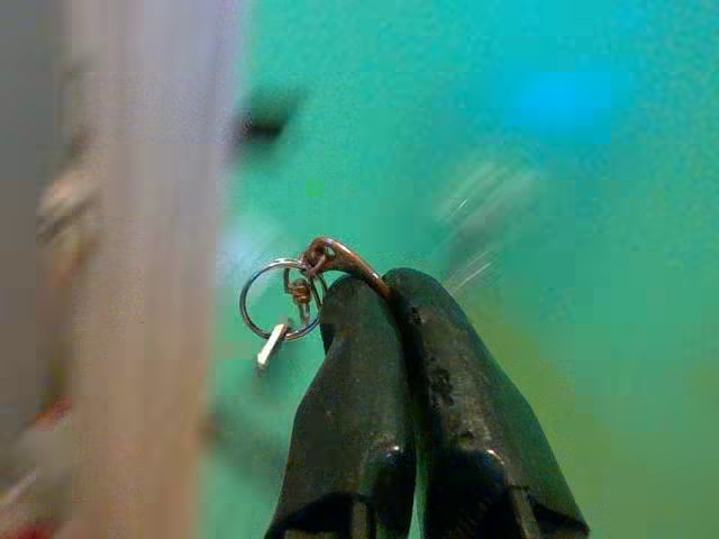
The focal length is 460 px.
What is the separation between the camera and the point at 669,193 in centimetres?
10.2

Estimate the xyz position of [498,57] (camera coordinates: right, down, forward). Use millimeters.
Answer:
(36, -54, 117)

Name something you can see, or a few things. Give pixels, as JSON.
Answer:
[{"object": "key ring", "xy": [281, 297]}]

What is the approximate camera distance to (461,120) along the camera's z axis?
12.5cm

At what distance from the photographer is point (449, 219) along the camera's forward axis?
129mm

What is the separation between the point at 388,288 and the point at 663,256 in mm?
66

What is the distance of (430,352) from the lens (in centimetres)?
6.9

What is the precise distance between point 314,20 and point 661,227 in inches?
4.74

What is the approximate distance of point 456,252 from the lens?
0.129m

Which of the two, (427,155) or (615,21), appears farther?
(427,155)

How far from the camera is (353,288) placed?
0.293ft

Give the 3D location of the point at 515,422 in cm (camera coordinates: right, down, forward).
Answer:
(2.1, 2.1, 6.0)

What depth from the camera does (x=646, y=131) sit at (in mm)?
102

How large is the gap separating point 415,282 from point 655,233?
0.199 ft

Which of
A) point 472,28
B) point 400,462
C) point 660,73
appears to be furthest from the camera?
point 472,28

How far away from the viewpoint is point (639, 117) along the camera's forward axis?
102mm

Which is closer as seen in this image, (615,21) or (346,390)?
(346,390)

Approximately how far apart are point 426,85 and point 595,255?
0.066 metres
